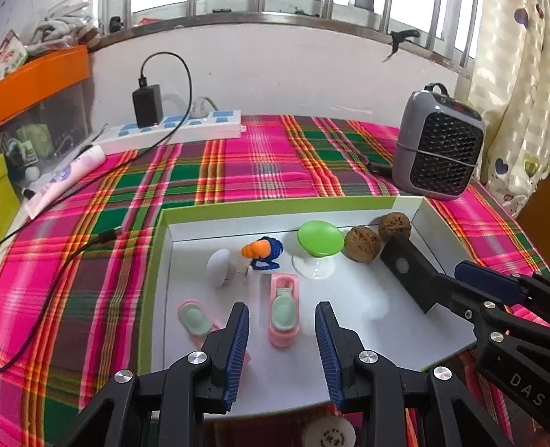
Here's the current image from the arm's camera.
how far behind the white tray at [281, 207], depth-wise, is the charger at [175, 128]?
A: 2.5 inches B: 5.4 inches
B
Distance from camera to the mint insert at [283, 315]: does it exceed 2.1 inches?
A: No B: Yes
B
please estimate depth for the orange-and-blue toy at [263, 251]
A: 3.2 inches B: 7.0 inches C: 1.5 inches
B
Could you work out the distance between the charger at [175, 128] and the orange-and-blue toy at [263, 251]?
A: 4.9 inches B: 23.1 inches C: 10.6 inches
C
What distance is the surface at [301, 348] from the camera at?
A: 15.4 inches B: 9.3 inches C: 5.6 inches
C
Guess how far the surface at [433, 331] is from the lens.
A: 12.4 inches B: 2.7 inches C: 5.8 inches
C
